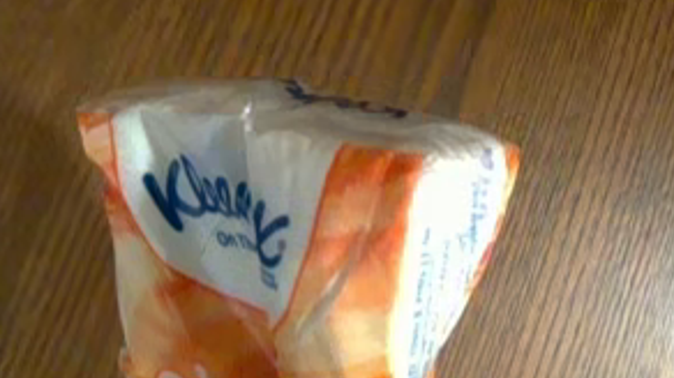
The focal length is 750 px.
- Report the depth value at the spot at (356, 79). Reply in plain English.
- Somewhere near 0.174 m.
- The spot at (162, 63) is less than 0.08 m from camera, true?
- No
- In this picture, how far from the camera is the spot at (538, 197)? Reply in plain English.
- Approximately 0.176 m.
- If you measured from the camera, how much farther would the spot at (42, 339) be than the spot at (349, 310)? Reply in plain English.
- It's 0.087 m farther away.
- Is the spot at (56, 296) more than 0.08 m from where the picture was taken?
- Yes
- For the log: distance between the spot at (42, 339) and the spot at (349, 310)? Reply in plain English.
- Roughly 0.110 m.
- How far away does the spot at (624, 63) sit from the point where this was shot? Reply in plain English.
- Its depth is about 0.182 m.
